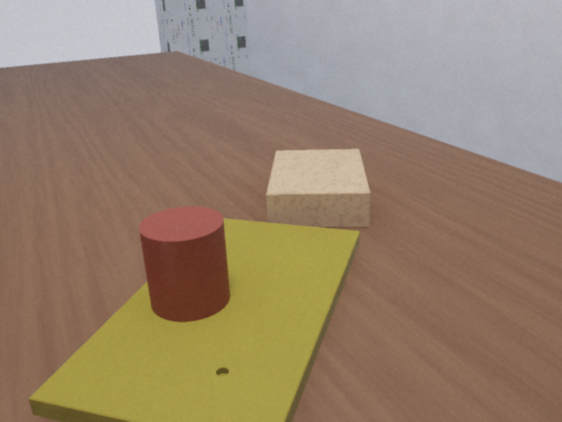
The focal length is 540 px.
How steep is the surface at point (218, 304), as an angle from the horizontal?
Approx. 90 degrees.
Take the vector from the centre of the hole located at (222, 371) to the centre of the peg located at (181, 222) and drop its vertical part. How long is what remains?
Approx. 6 cm.
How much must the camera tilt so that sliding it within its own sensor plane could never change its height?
Approx. 67 degrees.
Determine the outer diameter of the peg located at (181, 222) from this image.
Approx. 4 cm.
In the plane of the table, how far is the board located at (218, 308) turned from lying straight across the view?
Approx. 73 degrees.
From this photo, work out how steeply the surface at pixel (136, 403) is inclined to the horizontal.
Approx. 0 degrees.
